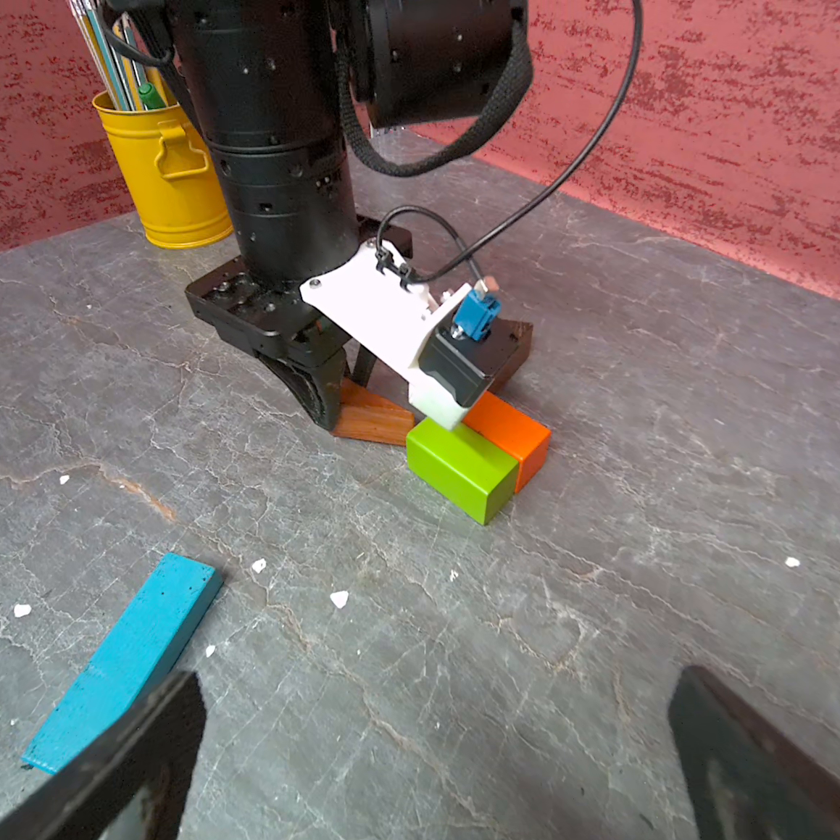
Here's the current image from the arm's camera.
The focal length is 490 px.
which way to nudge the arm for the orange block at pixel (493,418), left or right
Right.
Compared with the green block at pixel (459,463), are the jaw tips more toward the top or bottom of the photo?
Bottom.
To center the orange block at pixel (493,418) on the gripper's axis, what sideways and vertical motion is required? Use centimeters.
Right: 3.5 cm, then down: 3.9 cm.
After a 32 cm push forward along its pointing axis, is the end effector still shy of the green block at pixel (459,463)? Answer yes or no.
No.
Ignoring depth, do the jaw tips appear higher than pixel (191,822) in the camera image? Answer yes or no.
Yes.
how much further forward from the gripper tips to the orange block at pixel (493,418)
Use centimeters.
About 20.1 cm.
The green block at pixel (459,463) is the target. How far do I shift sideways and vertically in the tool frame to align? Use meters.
Right: 0.014 m, then down: 0.050 m.
